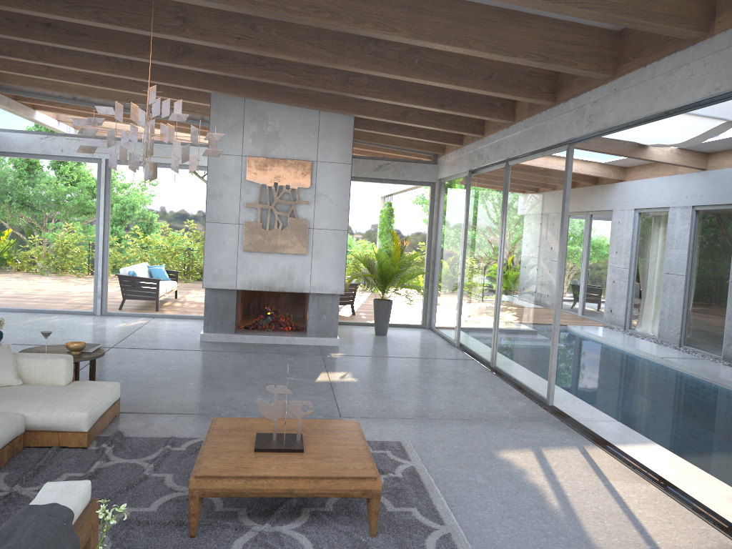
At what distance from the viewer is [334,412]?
19.6 feet

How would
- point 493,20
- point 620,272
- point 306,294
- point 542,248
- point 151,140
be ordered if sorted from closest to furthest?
1. point 151,140
2. point 493,20
3. point 542,248
4. point 306,294
5. point 620,272

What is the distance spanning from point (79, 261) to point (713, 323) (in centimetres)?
1068

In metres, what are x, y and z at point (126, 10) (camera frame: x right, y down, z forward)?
(-2.23, -2.46, 5.90)

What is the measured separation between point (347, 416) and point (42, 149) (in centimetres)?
784

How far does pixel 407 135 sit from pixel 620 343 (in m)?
5.31

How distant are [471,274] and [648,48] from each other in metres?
5.11

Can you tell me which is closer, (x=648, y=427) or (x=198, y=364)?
(x=648, y=427)

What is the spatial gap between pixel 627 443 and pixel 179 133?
8.64 metres

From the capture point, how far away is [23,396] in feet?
15.7

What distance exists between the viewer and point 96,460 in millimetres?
4432

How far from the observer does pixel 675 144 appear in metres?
9.63

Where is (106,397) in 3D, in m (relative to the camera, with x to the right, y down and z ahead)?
(-2.09, 0.99, 5.09)

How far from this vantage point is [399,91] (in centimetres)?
744

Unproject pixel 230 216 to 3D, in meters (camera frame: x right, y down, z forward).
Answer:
(-1.93, -0.83, 9.05)

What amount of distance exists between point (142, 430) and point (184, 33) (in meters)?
3.64

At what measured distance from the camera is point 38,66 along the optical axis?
9.01 meters

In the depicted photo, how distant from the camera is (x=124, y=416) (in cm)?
547

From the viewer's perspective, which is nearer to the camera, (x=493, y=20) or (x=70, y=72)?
(x=493, y=20)

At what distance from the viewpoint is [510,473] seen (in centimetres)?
467

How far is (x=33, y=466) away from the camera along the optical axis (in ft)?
13.9

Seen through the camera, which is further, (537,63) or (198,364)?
(198,364)

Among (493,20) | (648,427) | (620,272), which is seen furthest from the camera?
(620,272)
